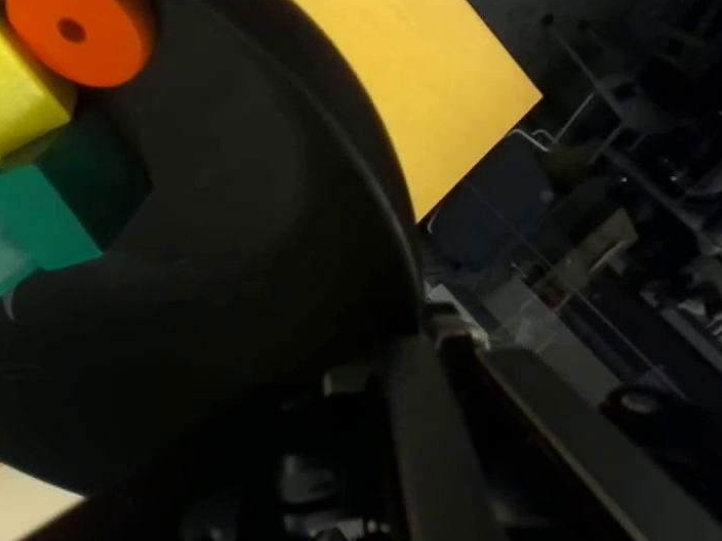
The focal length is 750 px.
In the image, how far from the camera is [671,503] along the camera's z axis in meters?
0.10

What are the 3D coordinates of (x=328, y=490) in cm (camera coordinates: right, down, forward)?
(-0.5, 3.5, 12.1)

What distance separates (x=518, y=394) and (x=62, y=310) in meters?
0.14

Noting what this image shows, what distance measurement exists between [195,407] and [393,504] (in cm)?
13.9

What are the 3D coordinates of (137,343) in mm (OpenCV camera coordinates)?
(-67, 22, 220)

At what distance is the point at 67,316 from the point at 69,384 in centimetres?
2.1

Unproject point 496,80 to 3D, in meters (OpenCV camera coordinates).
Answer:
(0.151, -0.216, 0.866)

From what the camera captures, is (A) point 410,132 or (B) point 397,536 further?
(A) point 410,132

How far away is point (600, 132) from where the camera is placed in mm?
4291

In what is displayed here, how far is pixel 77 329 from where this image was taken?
21.8cm

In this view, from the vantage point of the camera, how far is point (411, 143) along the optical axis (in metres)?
0.84

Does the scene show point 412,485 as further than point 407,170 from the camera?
No

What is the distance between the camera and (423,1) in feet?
1.97

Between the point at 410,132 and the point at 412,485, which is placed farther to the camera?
the point at 410,132

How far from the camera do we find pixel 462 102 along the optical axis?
84.2 centimetres

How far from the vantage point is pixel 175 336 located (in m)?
0.22

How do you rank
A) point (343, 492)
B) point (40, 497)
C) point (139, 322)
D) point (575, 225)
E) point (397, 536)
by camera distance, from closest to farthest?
1. point (397, 536)
2. point (343, 492)
3. point (139, 322)
4. point (40, 497)
5. point (575, 225)

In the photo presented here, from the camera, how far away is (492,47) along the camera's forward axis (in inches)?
30.74

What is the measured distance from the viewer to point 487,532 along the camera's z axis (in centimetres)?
8.6

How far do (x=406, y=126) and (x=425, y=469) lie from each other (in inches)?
28.07

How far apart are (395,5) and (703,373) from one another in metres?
4.90

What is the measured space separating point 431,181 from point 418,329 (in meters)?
0.87

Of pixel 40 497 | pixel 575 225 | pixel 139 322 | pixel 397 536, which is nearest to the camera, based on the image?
pixel 397 536
